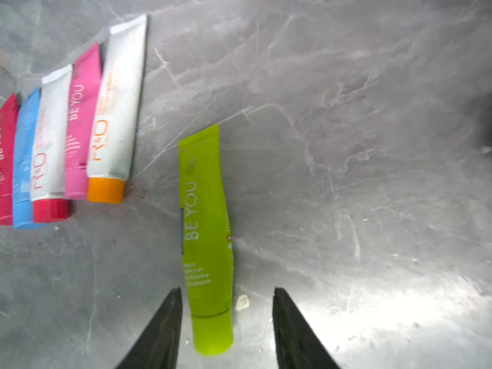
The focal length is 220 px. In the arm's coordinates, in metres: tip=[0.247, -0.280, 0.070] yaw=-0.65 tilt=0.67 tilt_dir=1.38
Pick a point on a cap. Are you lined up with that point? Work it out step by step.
Cap: pixel (213, 337)
Where the gripper would land if lowered vertically: (263, 260)
Gap right in the picture ≈ -0.031 m
Gap up in the picture ≈ -0.045 m
Picture right, in the arm's axes = (cos(yaw), sin(yaw)) = (cos(-0.65), sin(-0.65)) = (0.796, -0.605)
Picture up, in the arm's axes = (-sin(yaw), cos(yaw)) = (0.605, 0.796)
Move = gap right × picture right + gap up × picture up = -0.031 × (0.796, -0.605) + (-0.045) × (0.605, 0.796) = (-0.052, -0.017) m
Goal = tip + move = (0.247, -0.280) + (-0.052, -0.017) = (0.195, -0.297) m
Length of the move = √((-0.052)² + (-0.017)²) = 0.055 m
Lined up (within 0.02 m)? 0.055 ≥ 0.02, so no
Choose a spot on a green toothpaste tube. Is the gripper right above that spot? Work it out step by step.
Green toothpaste tube: pixel (205, 222)
Where the gripper would land if lowered vertically: (263, 260)
Gap right in the picture ≈ -0.037 m
Gap up in the picture ≈ 0.027 m
Picture right, in the arm's axes = (cos(yaw), sin(yaw)) = (cos(-0.65), sin(-0.65)) = (0.796, -0.605)
Picture up, in the arm's axes = (-sin(yaw), cos(yaw)) = (0.605, 0.796)
Move = gap right × picture right + gap up × picture up = -0.037 × (0.796, -0.605) + 0.027 × (0.605, 0.796) = (-0.013, 0.044) m
Goal = tip + move = (0.247, -0.280) + (-0.013, 0.044) = (0.234, -0.236) m
Length of the move = √((-0.013)² + 0.044²) = 0.046 m
Lined up (within 0.02 m)? 0.046 ≥ 0.02, so no
